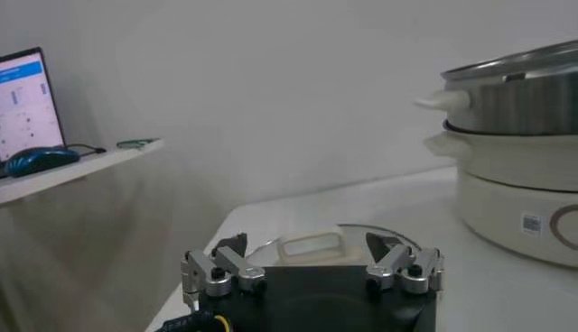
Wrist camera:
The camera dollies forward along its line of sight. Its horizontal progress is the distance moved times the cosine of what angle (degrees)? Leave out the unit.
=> 13
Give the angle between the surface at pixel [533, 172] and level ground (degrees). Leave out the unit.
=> 88
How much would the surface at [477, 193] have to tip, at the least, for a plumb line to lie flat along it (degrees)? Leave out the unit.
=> 2
